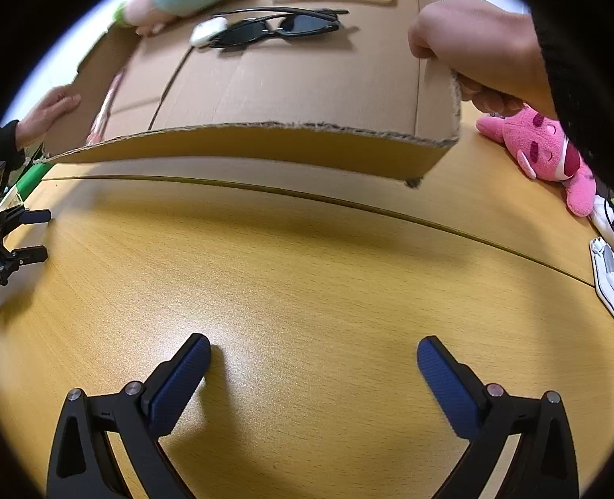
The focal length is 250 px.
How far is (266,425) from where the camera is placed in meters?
0.085

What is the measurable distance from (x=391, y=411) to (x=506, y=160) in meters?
0.374

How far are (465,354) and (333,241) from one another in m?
0.104

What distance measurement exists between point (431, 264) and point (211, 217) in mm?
153

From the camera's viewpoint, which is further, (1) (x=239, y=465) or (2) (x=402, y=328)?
(2) (x=402, y=328)

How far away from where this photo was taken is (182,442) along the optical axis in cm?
7.7

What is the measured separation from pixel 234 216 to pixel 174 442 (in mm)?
146

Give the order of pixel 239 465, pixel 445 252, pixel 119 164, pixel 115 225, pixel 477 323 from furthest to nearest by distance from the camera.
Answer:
pixel 119 164
pixel 115 225
pixel 445 252
pixel 477 323
pixel 239 465

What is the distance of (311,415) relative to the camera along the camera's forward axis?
89 millimetres

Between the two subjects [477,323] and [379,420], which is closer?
[379,420]

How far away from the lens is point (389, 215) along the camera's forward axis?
0.550 ft

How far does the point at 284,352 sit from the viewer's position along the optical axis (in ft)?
0.355

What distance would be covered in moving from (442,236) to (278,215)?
117mm

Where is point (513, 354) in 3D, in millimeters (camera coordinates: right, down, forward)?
(124, 60, 97)

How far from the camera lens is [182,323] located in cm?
11.7

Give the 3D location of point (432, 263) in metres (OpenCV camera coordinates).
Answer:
(0.080, 0.008, 0.141)

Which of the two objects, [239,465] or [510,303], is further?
[510,303]

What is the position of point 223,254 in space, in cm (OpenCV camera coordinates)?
(-5.2, 0.3, 14.6)

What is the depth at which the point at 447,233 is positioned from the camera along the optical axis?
6.21 inches

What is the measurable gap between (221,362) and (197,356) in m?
0.017

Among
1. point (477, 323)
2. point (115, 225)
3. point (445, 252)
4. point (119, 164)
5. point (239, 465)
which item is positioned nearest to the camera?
point (239, 465)

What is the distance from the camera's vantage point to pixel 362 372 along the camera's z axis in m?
0.101

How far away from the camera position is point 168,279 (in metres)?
0.135
